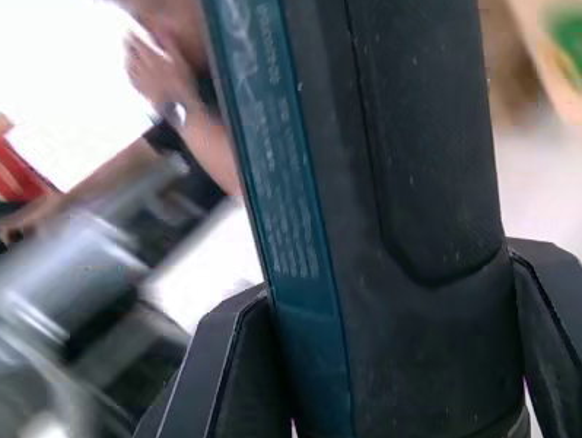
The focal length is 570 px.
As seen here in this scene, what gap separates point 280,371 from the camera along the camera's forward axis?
0.08 m

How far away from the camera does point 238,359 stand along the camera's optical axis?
7.2 cm

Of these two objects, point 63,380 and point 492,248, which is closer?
point 492,248

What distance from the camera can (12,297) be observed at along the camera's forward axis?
0.774 feet

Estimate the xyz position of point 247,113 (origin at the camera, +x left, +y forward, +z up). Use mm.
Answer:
(5, 70, 13)

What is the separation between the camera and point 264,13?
0.07m

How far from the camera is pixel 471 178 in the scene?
71 mm

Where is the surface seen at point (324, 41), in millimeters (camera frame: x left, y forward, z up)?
(-4, 64, 20)

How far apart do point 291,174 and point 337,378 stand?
0.090ft

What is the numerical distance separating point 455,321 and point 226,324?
0.03 m

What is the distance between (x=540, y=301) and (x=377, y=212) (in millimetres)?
24

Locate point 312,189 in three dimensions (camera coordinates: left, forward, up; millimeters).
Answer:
(-3, 68, 3)

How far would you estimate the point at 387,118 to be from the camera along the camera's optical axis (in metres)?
0.07

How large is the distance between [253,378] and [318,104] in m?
0.04

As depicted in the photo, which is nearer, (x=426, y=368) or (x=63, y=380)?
(x=426, y=368)

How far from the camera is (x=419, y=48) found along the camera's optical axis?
6.5 cm

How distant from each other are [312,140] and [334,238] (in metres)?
0.01

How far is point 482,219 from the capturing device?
7.2 centimetres

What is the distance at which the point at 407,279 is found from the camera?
6.9 centimetres

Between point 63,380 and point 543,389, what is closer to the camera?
point 543,389
